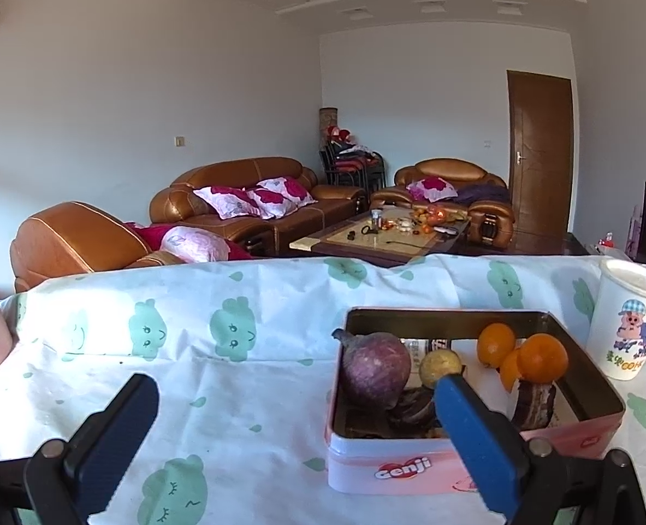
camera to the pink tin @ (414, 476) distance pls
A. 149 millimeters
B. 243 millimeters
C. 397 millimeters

A

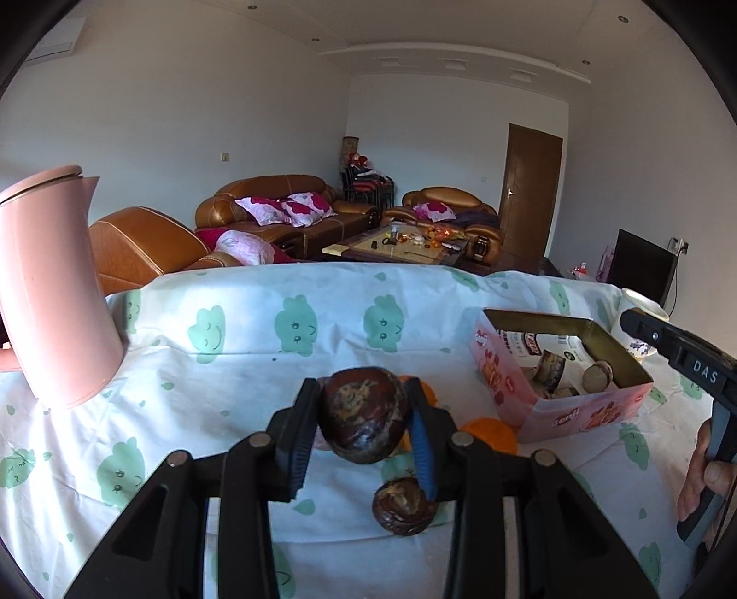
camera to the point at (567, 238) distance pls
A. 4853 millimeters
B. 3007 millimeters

B

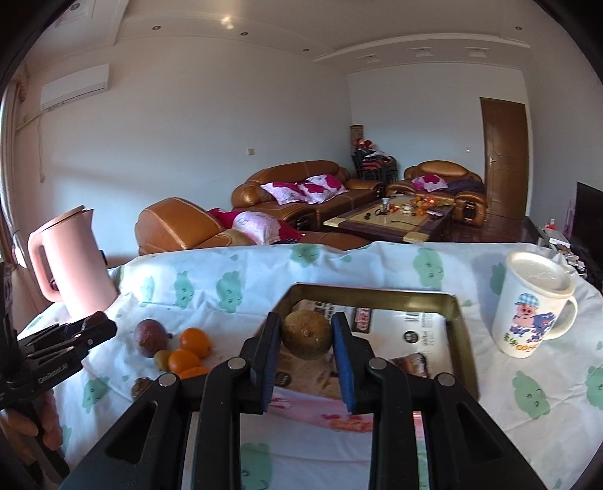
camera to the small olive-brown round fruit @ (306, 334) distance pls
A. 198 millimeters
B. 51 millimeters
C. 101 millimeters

C

